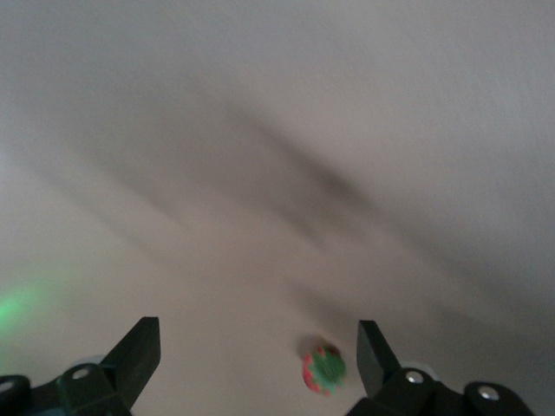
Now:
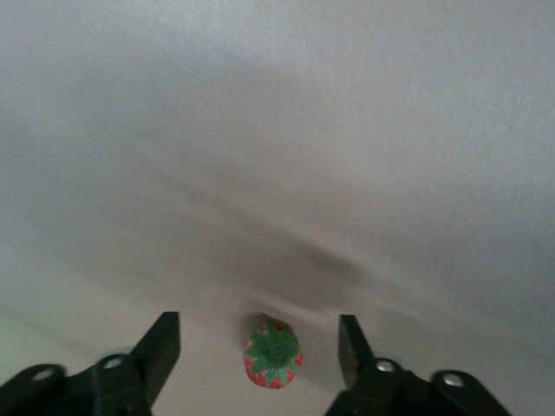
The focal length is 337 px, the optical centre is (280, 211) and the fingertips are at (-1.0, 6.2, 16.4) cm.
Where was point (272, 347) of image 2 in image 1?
[326, 367]
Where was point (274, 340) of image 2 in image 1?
[328, 361]
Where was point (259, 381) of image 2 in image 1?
[314, 389]
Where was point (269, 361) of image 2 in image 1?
[324, 378]
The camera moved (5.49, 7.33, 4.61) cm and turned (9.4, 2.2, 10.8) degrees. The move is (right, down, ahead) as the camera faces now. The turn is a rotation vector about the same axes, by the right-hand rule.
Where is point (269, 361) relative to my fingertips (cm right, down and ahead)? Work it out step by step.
Match in image 1: (324, 378)
Lens distortion: small
With the camera's turn undone = (324, 378) rotated by (-9.4, -2.2, -10.8) degrees = (354, 440)
Shift in x = 354 - 269 = 85 px
Pixels from centre = 354 - 280 = 74 px
Depth = (focal length * move right - pixels from centre * move ahead) / shift = (337 * 5.49 - 74 * 4.61) / 85 = (1850.13 - 341.14) / 85 = 1508.99 / 85 = 17.8 cm
Right of the camera = (x - centre x) * depth / focal length = (269 - 280) * 17.8 / 337 = -0.6 cm
Down from the camera = (y - centre y) * depth / focal length = (361 - 211) * 17.8 / 337 = 7.9 cm
Offset = (right, down, depth) - fingertips = (-0.6, 7.9, 17.8) - (-1.0, 6.2, 16.4) = (0.4, 1.7, 1.4) cm
Between the fingers? no
